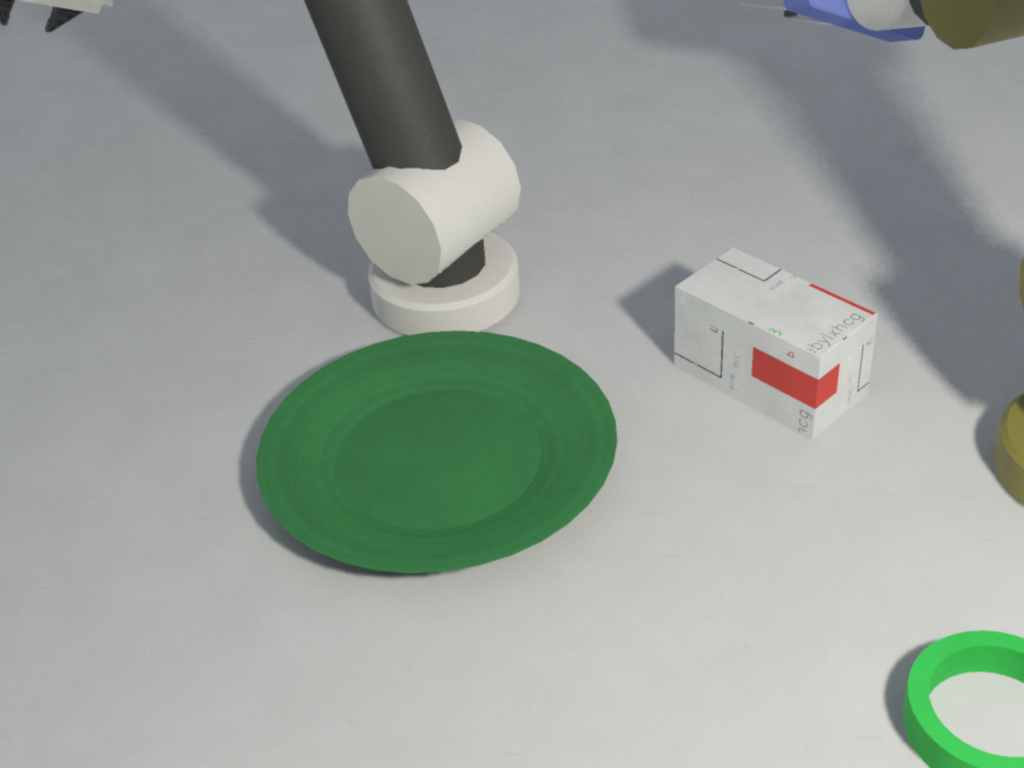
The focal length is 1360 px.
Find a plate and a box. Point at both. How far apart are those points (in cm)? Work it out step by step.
Plate: pixel (436, 451), depth ≈ 97.5 cm
Box: pixel (774, 341), depth ≈ 94.2 cm
Offset in the image plane ≈ 24.9 cm
Depth offset = 97.5 − 94.2 = 3.3 cm
Total distance = √(offset in the image plane² + depth offset²) = √(24.9² + 3.3²) = 25.1 cm
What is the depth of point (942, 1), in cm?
94.2
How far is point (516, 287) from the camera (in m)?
1.105
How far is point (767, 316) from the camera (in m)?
0.955
